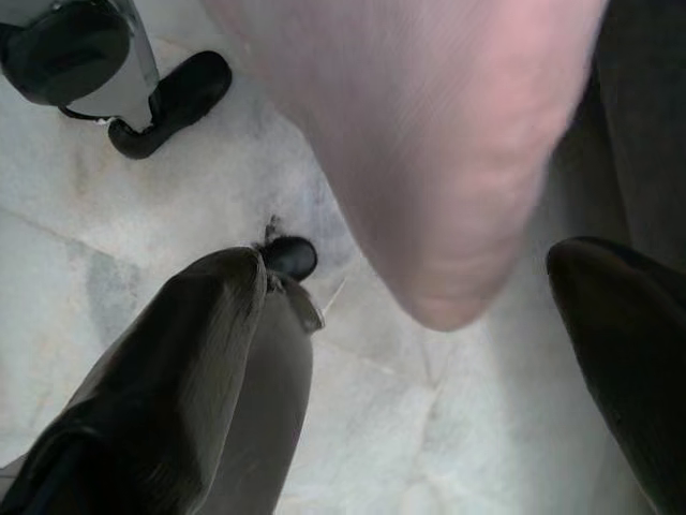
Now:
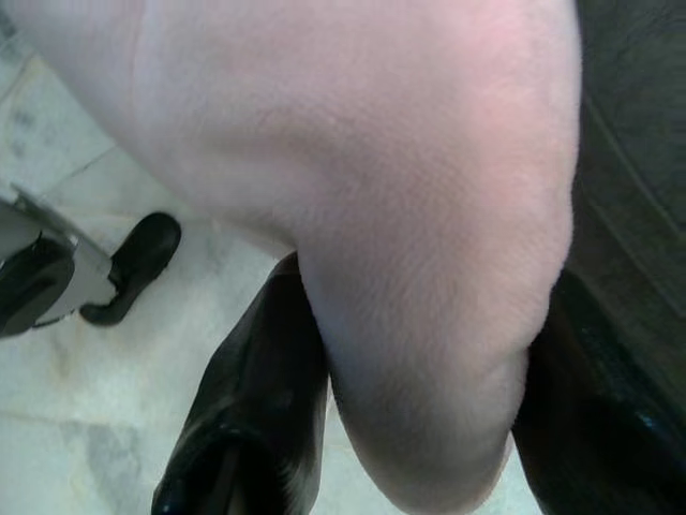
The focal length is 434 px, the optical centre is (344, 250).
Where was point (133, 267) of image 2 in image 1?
[174, 103]
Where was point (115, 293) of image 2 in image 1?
[150, 123]
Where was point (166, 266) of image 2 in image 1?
[207, 113]
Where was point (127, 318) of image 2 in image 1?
[154, 155]
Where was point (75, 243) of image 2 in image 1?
[132, 30]
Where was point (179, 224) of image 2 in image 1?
[231, 72]
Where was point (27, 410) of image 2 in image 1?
[37, 218]
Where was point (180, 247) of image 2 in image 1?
[226, 97]
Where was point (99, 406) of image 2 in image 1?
[107, 235]
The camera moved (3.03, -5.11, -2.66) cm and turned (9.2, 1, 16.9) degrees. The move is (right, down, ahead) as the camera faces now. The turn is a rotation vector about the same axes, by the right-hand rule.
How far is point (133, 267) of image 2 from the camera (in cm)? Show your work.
In image 1: (174, 103)
Lens distortion: small
With the camera's turn undone = (174, 103) rotated by (-9.2, -1, -16.9) degrees = (146, 230)
Shift in y = 230 - 267 = -37 px
Pixels from centre = 230 - 250 = -20 px
Depth = (focal length * move down - pixels from centre * move ahead) / shift = (434 * (-5.11) - (-20) * (-2.66)) / (-37) = (-2217.74 - 53.2) / (-37) = -2270.94 / (-37) = 61.4 cm
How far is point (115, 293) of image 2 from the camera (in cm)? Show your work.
In image 1: (150, 123)
Lens distortion: small
With the camera's turn undone = (150, 123) rotated by (-9.2, -1, -16.9) degrees = (127, 255)
Shift in y = 255 - 293 = -38 px
Pixels from centre = 255 - 250 = 5 px
Depth = (focal length * move down - pixels from centre * move ahead) / shift = (434 * (-5.11) - 5 * (-2.66)) / (-38) = (-2217.74 - (-13.3)) / (-38) = -2204.44 / (-38) = 58.0 cm
